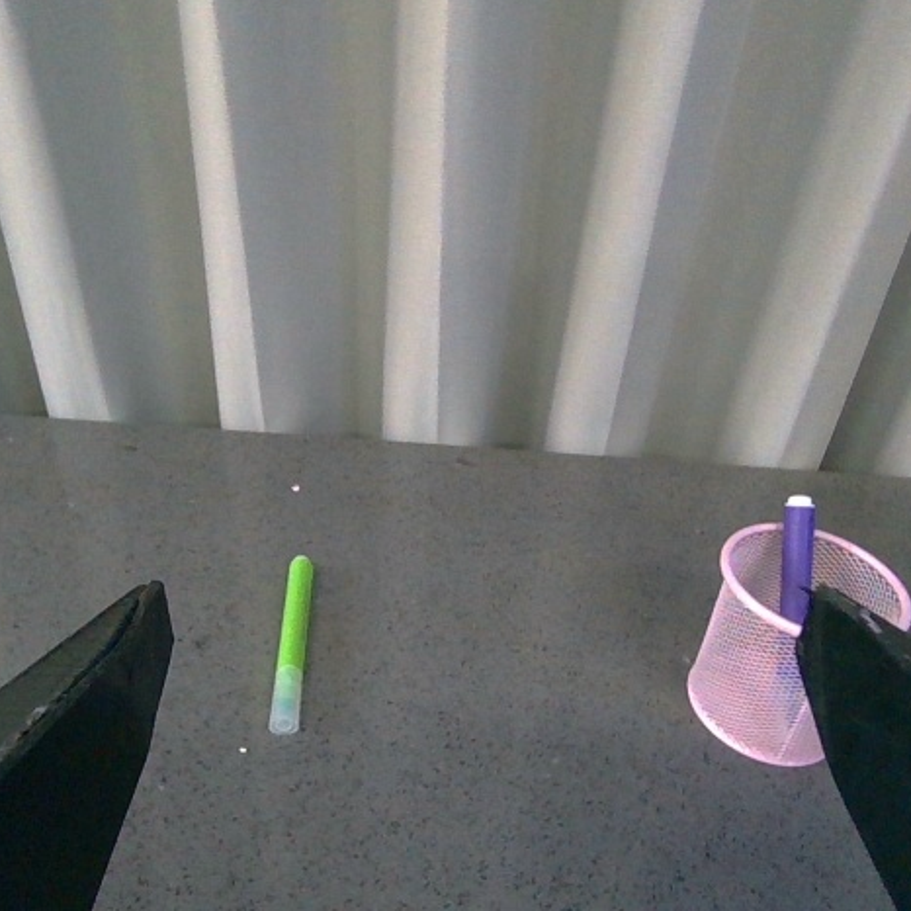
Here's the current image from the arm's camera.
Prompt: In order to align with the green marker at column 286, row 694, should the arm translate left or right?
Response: left

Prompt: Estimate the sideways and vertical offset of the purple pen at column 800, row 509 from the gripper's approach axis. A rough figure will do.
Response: right 0.20m, then down 0.16m

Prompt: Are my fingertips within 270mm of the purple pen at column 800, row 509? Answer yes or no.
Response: no

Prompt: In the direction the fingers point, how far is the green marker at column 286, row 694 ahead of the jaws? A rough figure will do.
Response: 0.23m

